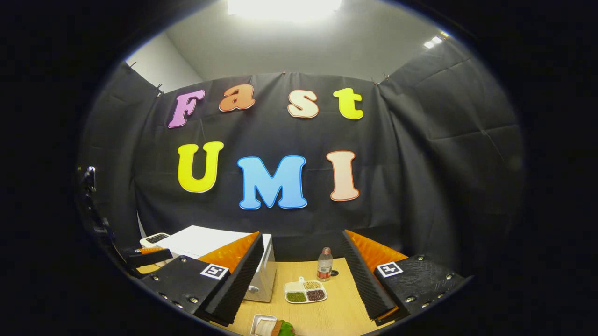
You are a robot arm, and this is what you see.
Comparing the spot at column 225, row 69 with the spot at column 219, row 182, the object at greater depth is the spot at column 225, row 69.
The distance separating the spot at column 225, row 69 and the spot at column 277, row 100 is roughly 166.5 cm.
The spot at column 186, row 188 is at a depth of 66.0 cm.
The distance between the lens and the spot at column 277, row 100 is 79.4 cm.
